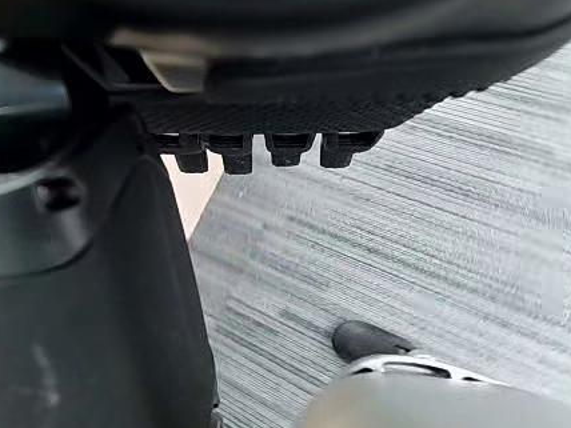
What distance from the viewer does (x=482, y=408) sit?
0.449 ft

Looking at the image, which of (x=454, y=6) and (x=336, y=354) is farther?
(x=336, y=354)

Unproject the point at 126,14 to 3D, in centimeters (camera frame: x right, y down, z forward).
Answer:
(-1.7, -2.1, 4.4)

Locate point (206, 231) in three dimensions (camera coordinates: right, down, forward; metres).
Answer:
(-0.143, 0.031, 0.718)

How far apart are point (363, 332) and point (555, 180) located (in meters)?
0.344

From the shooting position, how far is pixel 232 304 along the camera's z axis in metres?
0.662

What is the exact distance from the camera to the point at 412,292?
59.3 cm

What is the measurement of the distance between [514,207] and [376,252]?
20.0 centimetres

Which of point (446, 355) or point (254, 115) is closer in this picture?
point (254, 115)

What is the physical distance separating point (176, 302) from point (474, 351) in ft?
1.911

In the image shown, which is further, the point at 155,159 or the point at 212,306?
the point at 212,306

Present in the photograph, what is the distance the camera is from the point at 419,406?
0.136 meters

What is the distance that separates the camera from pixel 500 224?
1.941 ft

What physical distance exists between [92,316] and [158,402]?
1.8 centimetres

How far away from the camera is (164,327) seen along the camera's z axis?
60 millimetres

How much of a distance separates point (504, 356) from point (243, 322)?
380 millimetres

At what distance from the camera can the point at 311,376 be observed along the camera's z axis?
1.941ft

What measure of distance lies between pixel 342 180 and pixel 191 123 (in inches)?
24.24

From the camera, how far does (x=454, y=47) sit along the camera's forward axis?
0.054 m

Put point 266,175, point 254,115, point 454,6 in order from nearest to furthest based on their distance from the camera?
point 454,6
point 254,115
point 266,175

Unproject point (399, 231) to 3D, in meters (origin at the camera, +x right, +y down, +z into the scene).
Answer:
(0.174, 0.027, 0.627)

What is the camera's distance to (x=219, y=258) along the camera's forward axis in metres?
0.695

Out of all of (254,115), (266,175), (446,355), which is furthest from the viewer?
(266,175)
